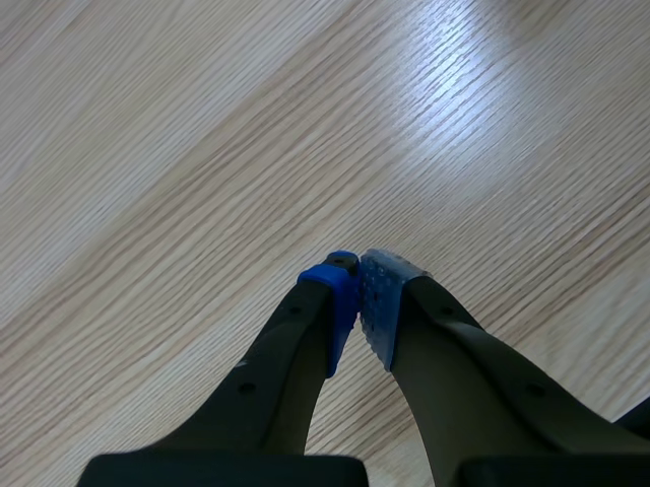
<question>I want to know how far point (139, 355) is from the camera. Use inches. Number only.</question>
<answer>7.6</answer>
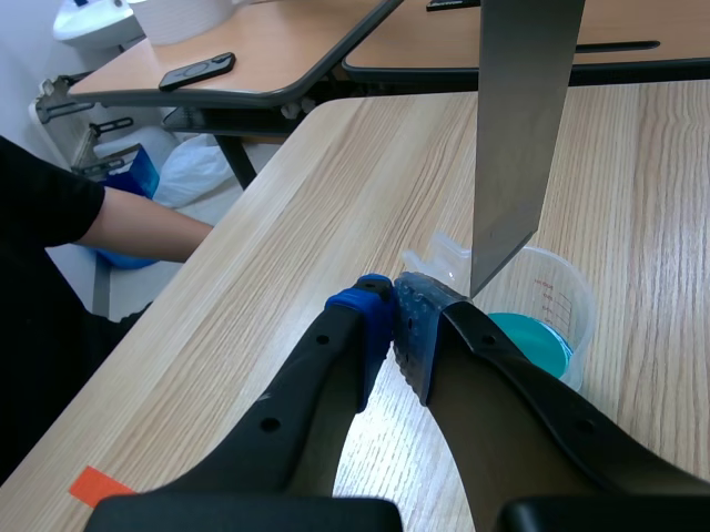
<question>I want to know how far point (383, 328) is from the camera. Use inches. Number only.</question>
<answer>4.0</answer>
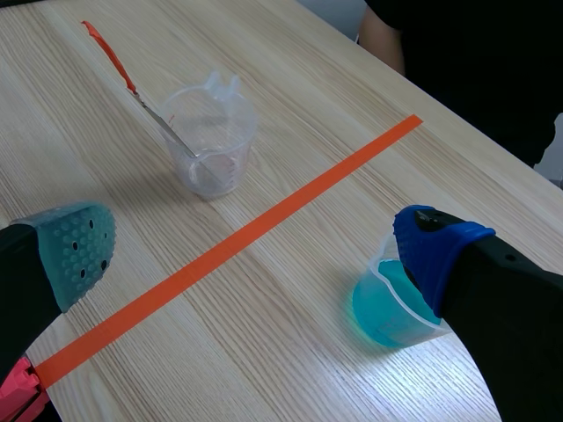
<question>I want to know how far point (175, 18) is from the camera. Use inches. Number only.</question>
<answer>21.9</answer>
